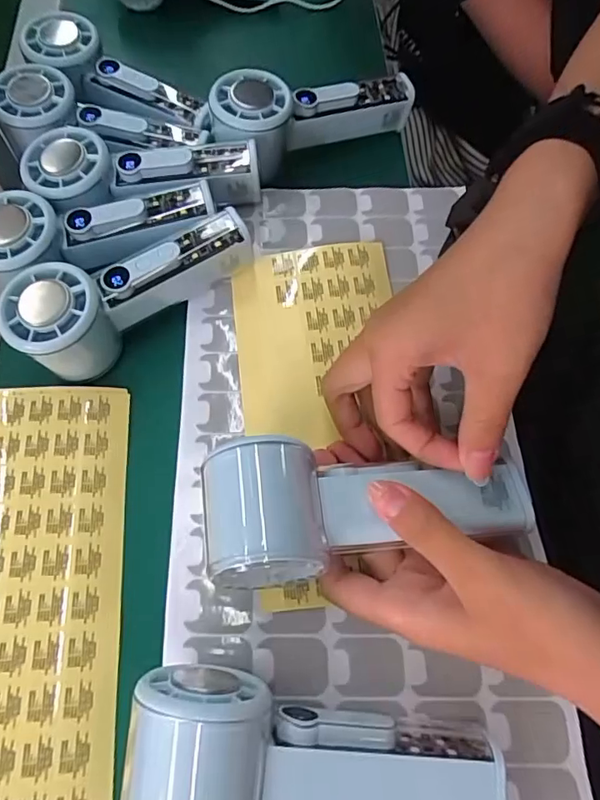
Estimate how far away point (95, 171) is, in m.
0.321
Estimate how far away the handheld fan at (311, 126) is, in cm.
37.7
